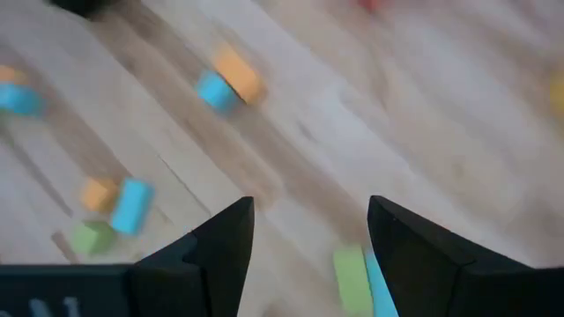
**If a tool must reach the light blue block at 137,192 from the side facing the orange block at 233,69, is that right or left, from the camera's view?**
Right.

**If the picture were mirrored vertically, on which side of the green block at 351,273 would the orange block at 233,69 show up, right or left?**
Left.

**After the green block at 351,273 and the light blue block at 137,192 trade places, the light blue block at 137,192 ends up on which side of where it started in the image, left or right?**
Right.

